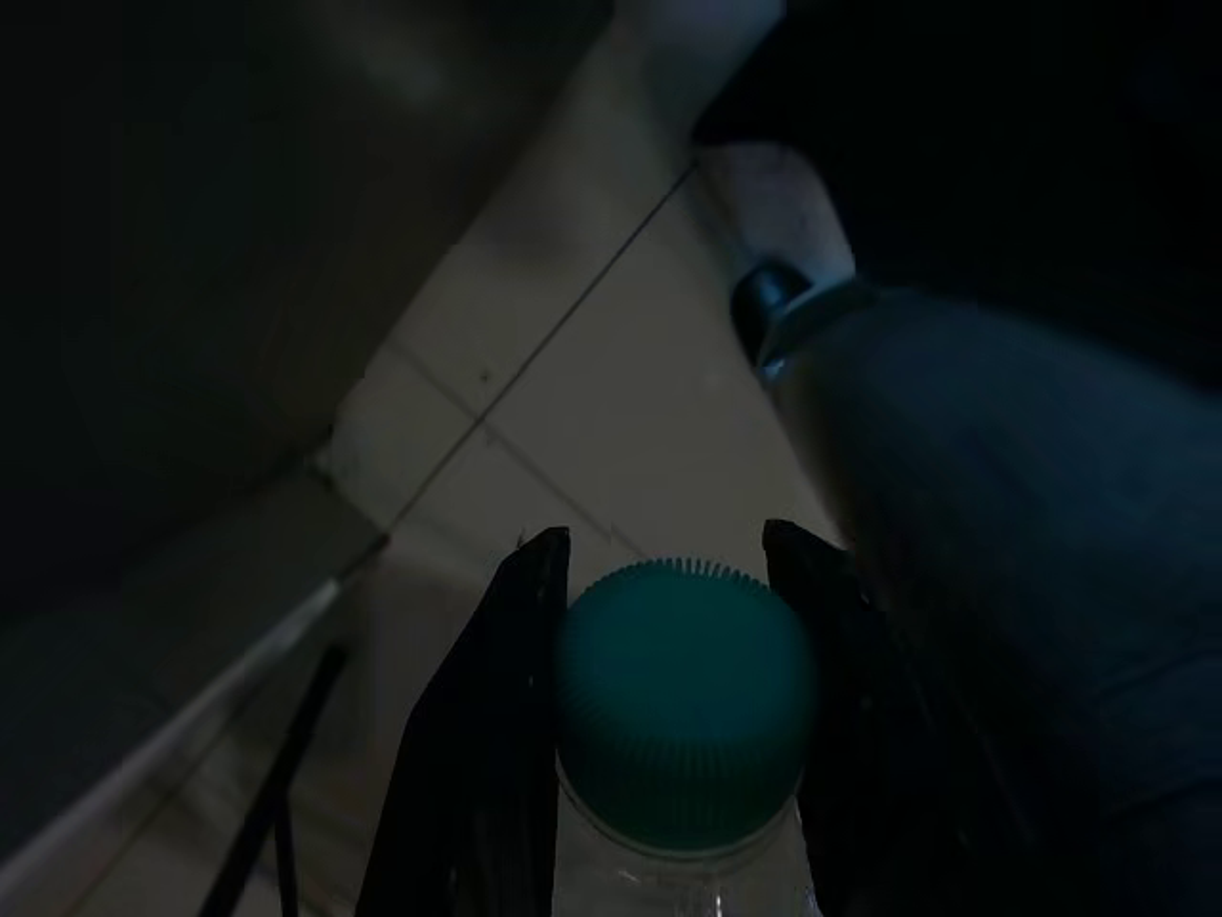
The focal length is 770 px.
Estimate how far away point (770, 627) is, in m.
0.08
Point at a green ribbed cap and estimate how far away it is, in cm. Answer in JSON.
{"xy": [684, 669], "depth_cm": 7.8}
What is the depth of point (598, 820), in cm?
8.3
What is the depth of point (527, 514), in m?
0.72
